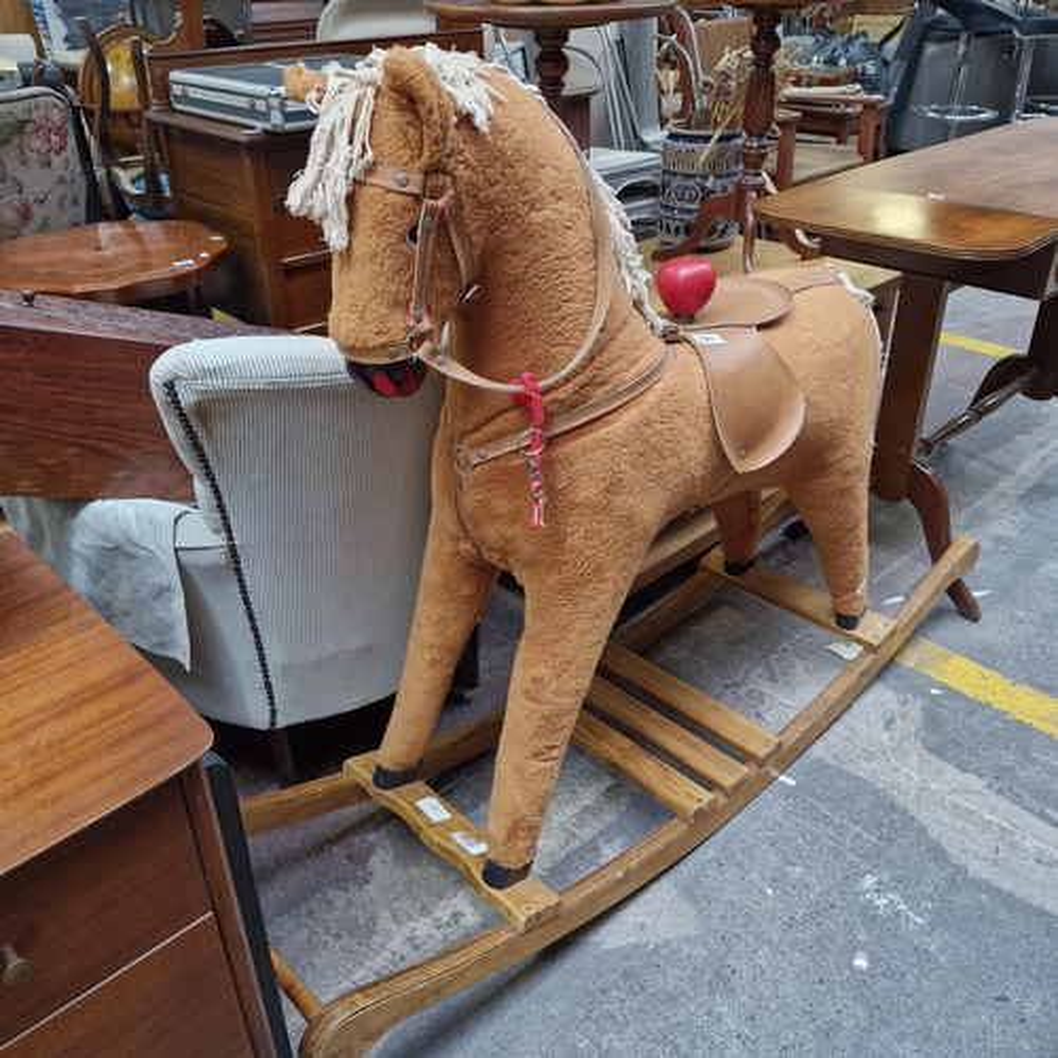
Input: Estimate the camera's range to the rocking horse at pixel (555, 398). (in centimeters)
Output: 159.7 cm
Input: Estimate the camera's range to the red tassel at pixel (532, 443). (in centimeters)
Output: 159.7 cm
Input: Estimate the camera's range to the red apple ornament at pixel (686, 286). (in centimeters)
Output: 183.2 cm
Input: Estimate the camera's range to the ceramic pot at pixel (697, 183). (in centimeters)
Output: 303.6 cm
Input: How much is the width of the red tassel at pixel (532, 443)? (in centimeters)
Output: 2.9 cm
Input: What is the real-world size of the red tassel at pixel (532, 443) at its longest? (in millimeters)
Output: 178 mm
